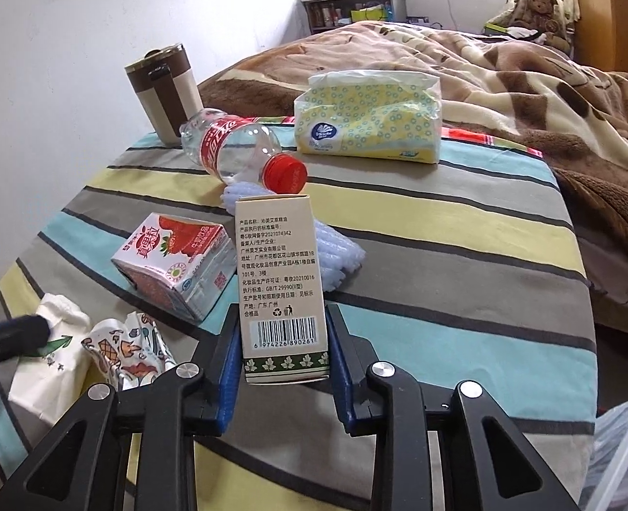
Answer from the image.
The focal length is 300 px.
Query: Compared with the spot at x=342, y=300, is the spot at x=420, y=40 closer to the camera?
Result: No
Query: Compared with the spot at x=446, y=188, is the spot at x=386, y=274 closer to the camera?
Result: Yes
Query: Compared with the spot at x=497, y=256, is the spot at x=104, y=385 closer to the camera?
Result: Yes
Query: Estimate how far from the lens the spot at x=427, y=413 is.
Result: 0.070 meters
